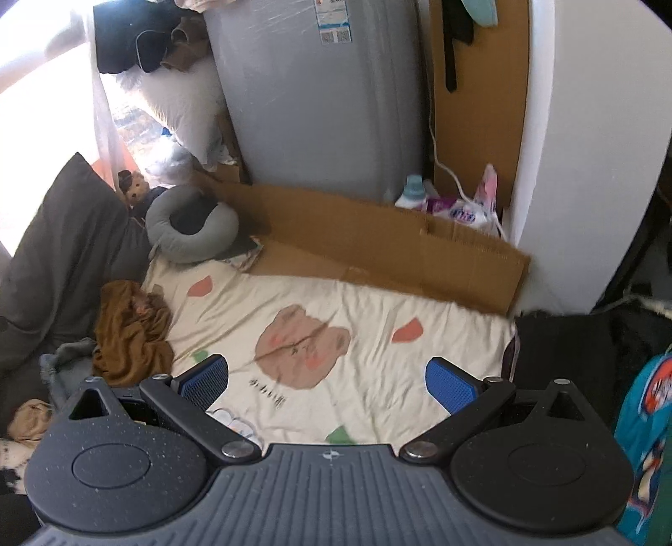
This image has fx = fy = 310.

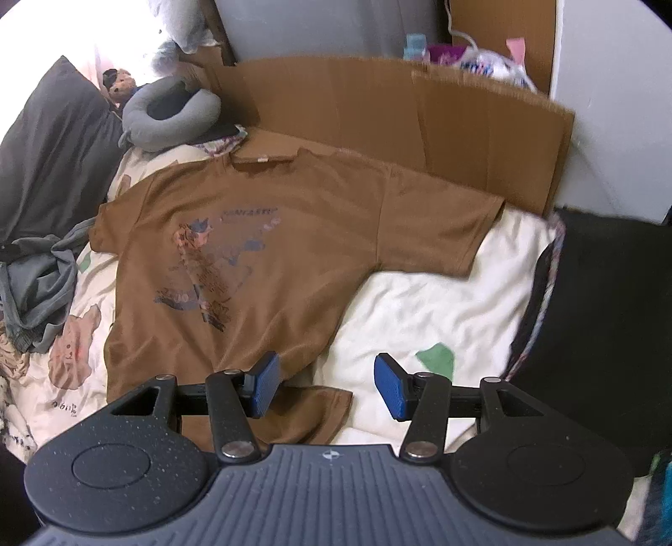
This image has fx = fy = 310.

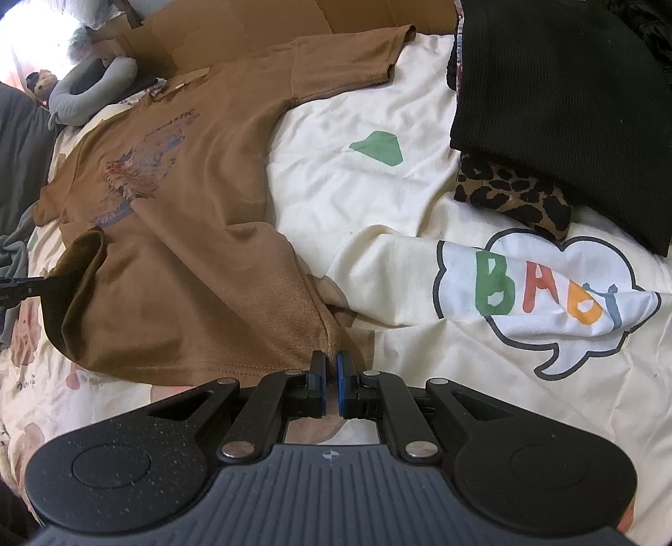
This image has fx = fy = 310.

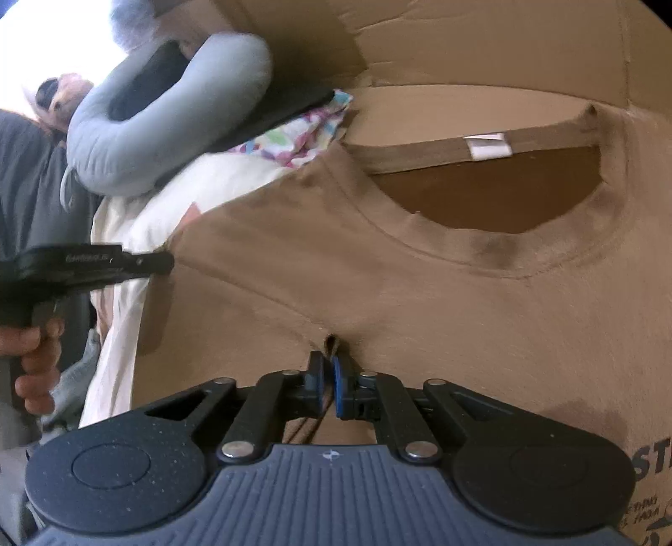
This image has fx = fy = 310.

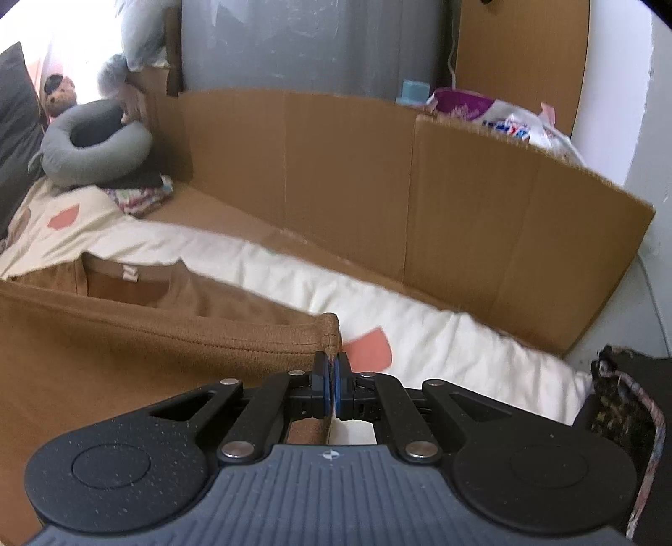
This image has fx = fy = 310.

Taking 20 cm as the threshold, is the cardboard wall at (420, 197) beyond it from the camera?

Yes

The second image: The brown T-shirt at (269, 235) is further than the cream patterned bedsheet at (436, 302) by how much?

11.7 cm

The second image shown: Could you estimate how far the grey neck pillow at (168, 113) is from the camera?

67.4 cm

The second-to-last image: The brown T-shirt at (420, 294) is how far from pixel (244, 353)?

11.0 cm

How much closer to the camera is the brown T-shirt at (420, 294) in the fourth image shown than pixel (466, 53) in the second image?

22.5 cm

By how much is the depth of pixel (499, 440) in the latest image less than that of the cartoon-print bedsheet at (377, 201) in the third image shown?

19.7 cm

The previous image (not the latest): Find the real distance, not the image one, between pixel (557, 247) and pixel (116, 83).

50.0 cm

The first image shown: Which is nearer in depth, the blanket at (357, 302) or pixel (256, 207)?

The blanket at (357, 302)

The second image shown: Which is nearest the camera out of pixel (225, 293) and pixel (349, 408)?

Pixel (349, 408)

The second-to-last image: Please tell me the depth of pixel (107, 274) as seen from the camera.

18.3 cm

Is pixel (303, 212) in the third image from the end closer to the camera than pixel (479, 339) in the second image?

Yes

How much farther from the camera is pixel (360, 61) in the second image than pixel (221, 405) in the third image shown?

37.5 cm

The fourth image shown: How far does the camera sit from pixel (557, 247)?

12.0 cm

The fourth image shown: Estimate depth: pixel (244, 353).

18.4 cm

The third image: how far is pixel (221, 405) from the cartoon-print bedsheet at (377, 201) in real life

21.4 cm

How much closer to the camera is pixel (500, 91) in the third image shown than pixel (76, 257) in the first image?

49.0 cm

